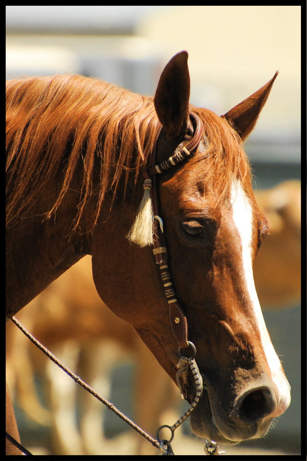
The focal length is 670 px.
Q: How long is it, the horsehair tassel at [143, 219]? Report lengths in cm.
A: approx. 12.7 cm
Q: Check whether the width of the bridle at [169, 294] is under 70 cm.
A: yes
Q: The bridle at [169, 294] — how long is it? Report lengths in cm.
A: approx. 58.6 cm
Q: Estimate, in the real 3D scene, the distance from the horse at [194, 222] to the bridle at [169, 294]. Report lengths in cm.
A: approx. 13.5 cm
